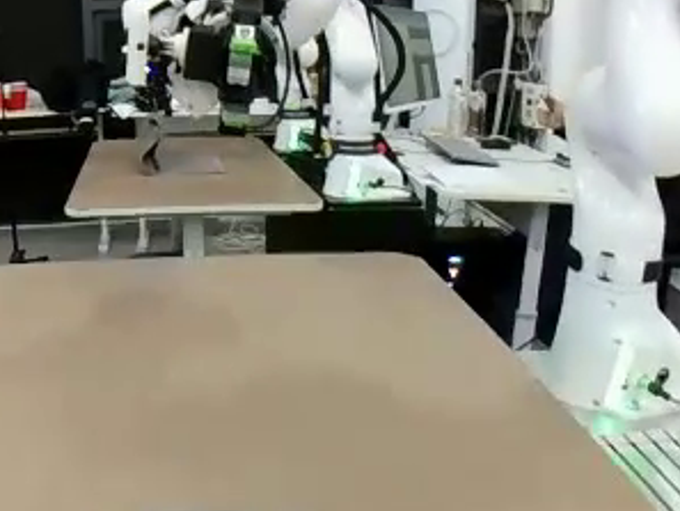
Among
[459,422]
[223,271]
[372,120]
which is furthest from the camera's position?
[372,120]

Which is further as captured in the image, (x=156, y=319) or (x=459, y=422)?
(x=156, y=319)

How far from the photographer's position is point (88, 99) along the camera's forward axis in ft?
13.303

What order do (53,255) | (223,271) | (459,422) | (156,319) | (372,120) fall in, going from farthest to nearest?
(53,255) > (372,120) > (223,271) > (156,319) > (459,422)

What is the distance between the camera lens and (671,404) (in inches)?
36.23

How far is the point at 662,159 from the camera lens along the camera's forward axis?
81.4 cm

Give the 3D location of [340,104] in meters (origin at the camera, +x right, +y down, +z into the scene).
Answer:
(0.006, -0.369, 2.005)

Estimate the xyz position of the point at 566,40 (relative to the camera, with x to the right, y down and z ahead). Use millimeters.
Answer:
(1385, -1310, 4799)

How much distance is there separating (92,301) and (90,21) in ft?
12.776

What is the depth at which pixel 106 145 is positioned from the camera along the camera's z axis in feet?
8.601

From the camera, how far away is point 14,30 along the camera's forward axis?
4.229m

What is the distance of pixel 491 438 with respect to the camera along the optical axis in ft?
1.958

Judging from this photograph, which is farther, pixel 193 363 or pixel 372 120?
pixel 372 120

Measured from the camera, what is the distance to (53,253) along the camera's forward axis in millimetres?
4051

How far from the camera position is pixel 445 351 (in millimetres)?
761

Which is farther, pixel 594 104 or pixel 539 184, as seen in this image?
pixel 539 184

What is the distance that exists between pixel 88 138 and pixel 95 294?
386.3 cm

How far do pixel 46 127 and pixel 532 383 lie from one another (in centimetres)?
386.0

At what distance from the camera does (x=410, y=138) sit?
9.156 ft

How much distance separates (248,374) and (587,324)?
447mm

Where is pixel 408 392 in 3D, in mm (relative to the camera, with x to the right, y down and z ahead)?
(57, 111, 669)

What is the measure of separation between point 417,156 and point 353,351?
5.827 feet

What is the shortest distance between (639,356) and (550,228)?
163.2 cm
